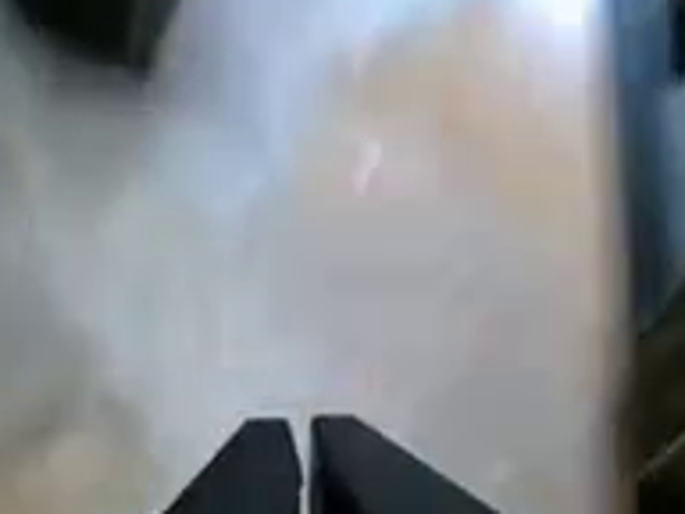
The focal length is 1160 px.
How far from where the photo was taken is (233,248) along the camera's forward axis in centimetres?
30.8

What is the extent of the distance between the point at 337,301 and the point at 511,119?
0.104 meters

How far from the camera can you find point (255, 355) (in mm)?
286

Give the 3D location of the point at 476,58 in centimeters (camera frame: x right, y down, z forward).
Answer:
(4.2, -6.5, 39.1)

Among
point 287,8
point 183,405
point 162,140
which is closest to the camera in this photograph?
point 183,405

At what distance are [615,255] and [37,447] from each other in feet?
0.577

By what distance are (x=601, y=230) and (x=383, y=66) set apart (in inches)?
3.39

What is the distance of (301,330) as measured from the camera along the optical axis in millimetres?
295

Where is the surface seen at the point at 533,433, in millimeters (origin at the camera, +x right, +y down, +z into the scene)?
(45, 43, 293)

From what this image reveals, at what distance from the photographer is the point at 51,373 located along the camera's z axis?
26.7 centimetres

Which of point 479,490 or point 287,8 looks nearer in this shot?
point 479,490

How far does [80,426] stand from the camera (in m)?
0.259

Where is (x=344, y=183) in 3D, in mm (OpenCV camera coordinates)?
(-1, -21, 335)

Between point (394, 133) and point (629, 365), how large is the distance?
0.318ft

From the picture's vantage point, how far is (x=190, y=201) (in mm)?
316

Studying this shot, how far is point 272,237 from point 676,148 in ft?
0.476

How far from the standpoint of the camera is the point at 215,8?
1.233 ft

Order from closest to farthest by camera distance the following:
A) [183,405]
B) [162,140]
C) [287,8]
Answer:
[183,405]
[162,140]
[287,8]

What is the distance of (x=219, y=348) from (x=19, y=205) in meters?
0.067

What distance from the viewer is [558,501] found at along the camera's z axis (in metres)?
0.280

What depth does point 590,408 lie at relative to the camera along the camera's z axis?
303 mm

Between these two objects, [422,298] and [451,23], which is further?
[451,23]

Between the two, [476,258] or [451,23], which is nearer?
[476,258]
